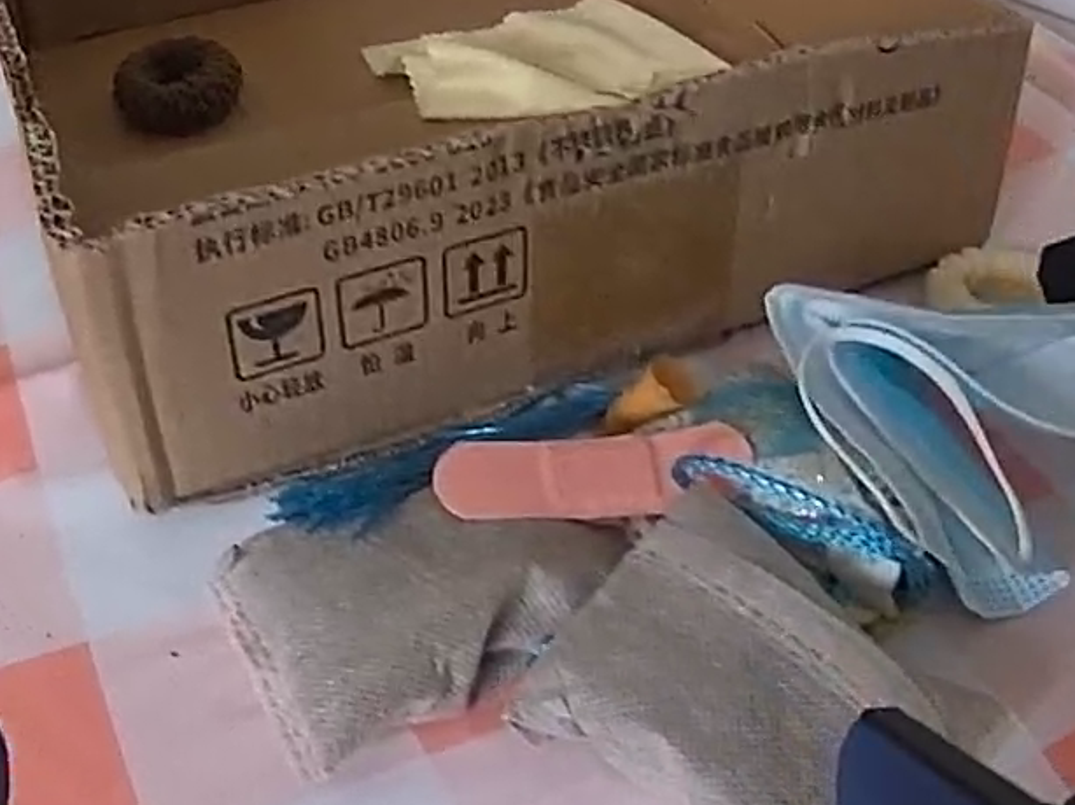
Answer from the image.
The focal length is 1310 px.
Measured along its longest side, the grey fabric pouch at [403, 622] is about 7.0 cm.
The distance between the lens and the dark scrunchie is 39.2 cm.
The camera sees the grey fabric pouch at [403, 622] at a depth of 24.8 cm.
